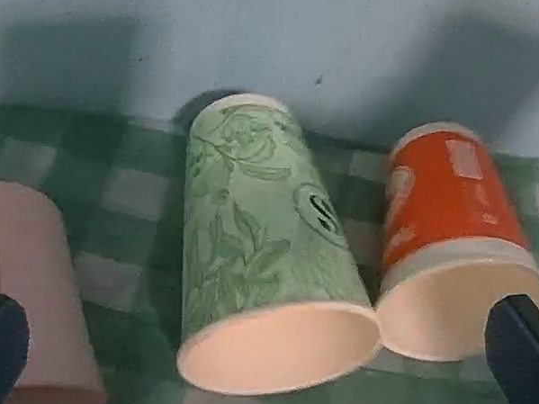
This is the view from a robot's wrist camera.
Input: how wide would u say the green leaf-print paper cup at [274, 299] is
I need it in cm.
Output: 6.7 centimeters wide.
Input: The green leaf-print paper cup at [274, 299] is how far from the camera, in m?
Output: Depth: 0.183 meters.
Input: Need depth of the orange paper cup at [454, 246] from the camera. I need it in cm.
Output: The camera is 20.9 centimeters from the orange paper cup at [454, 246].
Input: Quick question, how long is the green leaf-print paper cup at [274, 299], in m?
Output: I make the green leaf-print paper cup at [274, 299] about 0.134 meters.
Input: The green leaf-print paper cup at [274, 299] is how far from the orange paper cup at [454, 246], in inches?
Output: That's roughly 3.1 inches.
